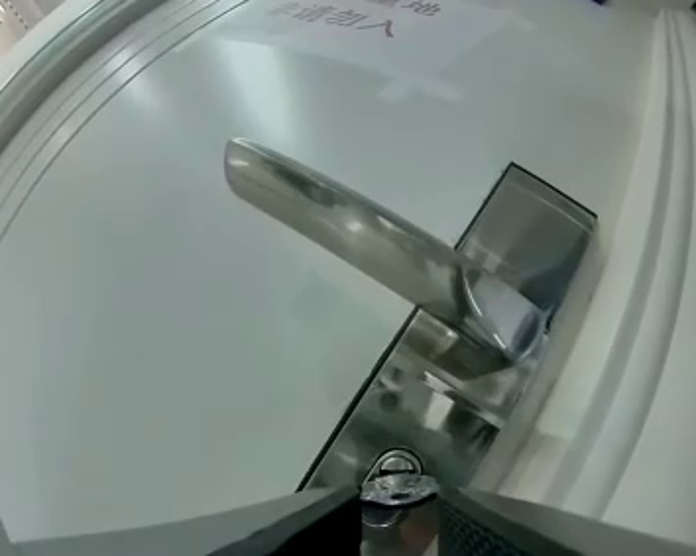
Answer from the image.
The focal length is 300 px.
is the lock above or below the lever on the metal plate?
below the lever
How far from the camera would you say the steel lever handle located at (352, 226) is? (in cm)
9.6 cm
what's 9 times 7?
9 times 7 is 63.
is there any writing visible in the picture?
yes, some red characters
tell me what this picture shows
a close, tilted view of a pale door with a shiny metal lever handle and a lock, with dark gripper fingers at the bottom and part of a paper sign at the top.
Could you tell me how far apart the steel lever handle located at (352, 226) and point (376, 91) really are? (in cm)
18.8 cm
